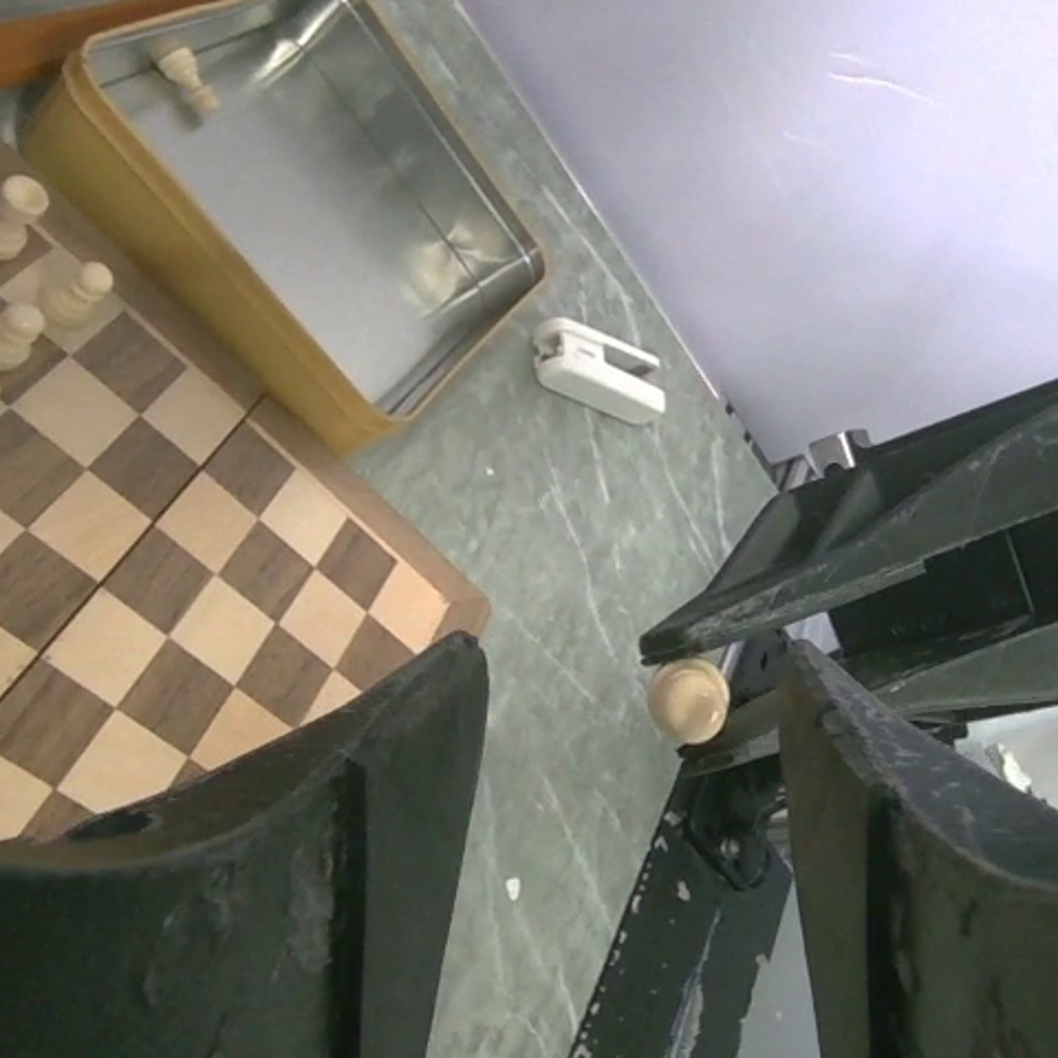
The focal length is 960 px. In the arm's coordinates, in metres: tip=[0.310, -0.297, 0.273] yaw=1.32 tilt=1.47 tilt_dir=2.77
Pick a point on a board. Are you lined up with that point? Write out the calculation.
Board: at (62, 600)
Going straight down, the gripper lands at: (24, 843)
Gap right in the picture ≈ -0.014 m (measured in the arm's xy plane; from this camera angle, the point appears right of the landing spot)
Gap up in the picture ≈ 0.075 m
Picture right, in the arm's axes = (cos(yaw), sin(yaw)) = (cos(1.32), sin(1.32)) = (0.248, 0.969)
Picture up, in the arm's axes = (-sin(yaw), cos(yaw)) = (-0.969, 0.248)
Move = gap right × picture right + gap up × picture up = -0.014 × (0.248, 0.969) + 0.075 × (-0.969, 0.248) = (-0.076, 0.005) m
Goal = tip + move = (0.310, -0.297) + (-0.076, 0.005) = (0.234, -0.292) m
Length of the move = √((-0.076)² + 0.005²) = 0.076 m
Lined up (within 0.02 m)? 0.076 ≥ 0.02, so no
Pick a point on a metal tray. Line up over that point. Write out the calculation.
Metal tray: at (329, 170)
Going straight down, the gripper lands at: (24, 843)
Gap right in the picture ≈ 0.038 m
Gap up in the picture ≈ 0.349 m
Picture right, in the arm's axes = (cos(yaw), sin(yaw)) = (cos(1.32), sin(1.32)) = (0.248, 0.969)
Picture up, in the arm's axes = (-sin(yaw), cos(yaw)) = (-0.969, 0.248)
Move = gap right × picture right + gap up × picture up = 0.038 × (0.248, 0.969) + 0.349 × (-0.969, 0.248) = (-0.329, 0.123) m
Goal = tip + move = (0.310, -0.297) + (-0.329, 0.123) = (-0.019, -0.174) m
Length of the move = √((-0.329)² + 0.123²) = 0.351 m
Lined up before the move (within 0.02 m)? 0.351 ≥ 0.02, so no
